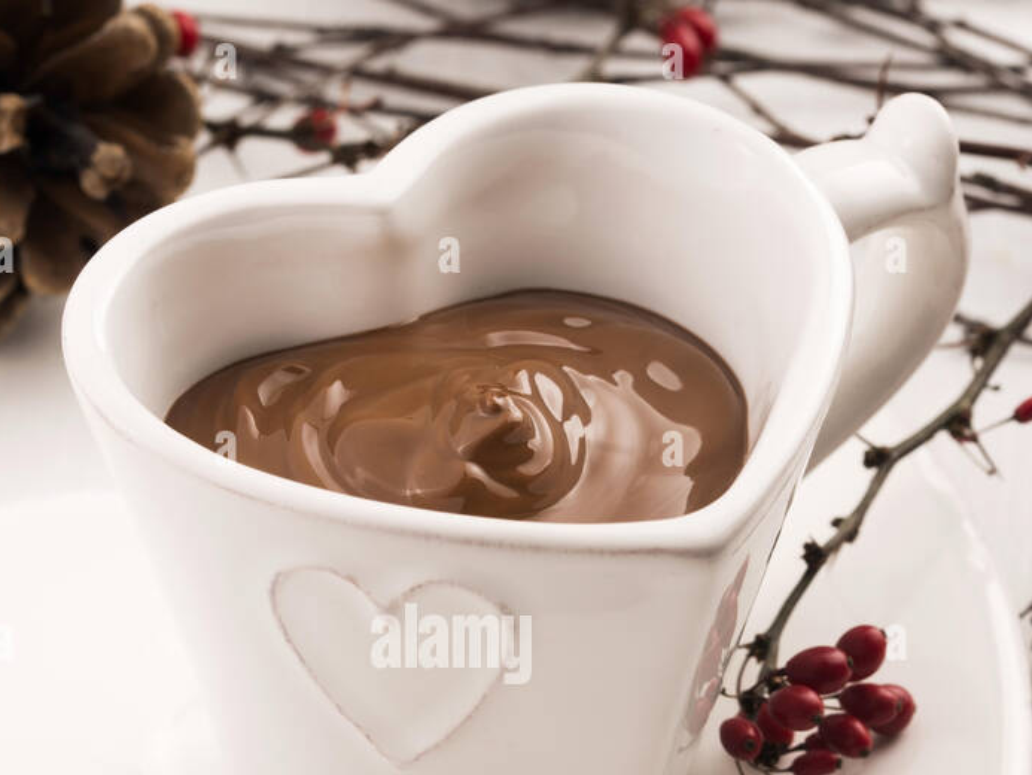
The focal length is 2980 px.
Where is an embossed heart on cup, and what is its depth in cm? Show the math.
Pixel: (393, 656)
Endpoints: (271, 604), (490, 692)
Apparent size = √((490 − 271)² + (692 − 604)²) = 236 px
Real size ≈ 2.6 cm
Distance from the camera = focal length × real size ÷ apparent size = 2980 × 2.6 ÷ 236 = 32.8 cm
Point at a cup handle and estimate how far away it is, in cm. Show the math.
Pixel: (894, 251)
Endpoints: (816, 464), (909, 96)
Apparent size = √((909 − 816)² + (464 − 96)²) = 380 px
Real size ≈ 4.5 cm
Distance from the camera = focal length × real size ÷ apparent size = 2980 × 4.5 ÷ 380 = 35.3 cm
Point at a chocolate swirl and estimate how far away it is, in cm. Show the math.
Pixel: (492, 412)
Endpoints: (173, 406), (742, 418)
Apparent size = √((742 − 173)² + (418 − 406)²) = 569 px
Real size ≈ 6.4 cm
Distance from the camera = focal length × real size ÷ apparent size = 2980 × 6.4 ÷ 569 = 33.5 cm
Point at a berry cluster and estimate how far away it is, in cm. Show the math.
Pixel: (818, 710)
Endpoints: (728, 756), (888, 656)
Apparent size = √((888 − 728)² + (756 − 656)²) = 189 px
Real size ≈ 2.3 cm
Distance from the camera = focal length × real size ÷ apparent size = 2980 × 2.3 ÷ 189 = 36.3 cm
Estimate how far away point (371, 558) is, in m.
0.311
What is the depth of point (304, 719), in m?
0.342
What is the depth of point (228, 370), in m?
0.349
